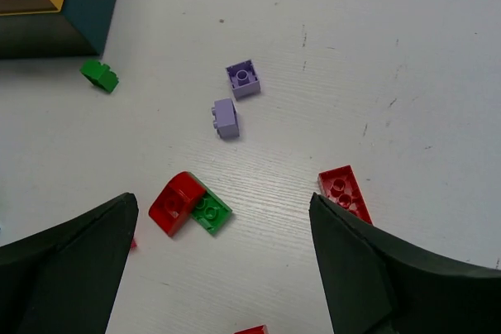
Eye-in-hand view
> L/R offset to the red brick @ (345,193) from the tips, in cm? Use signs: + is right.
+11.2
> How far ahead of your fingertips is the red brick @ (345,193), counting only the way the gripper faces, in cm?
9.8
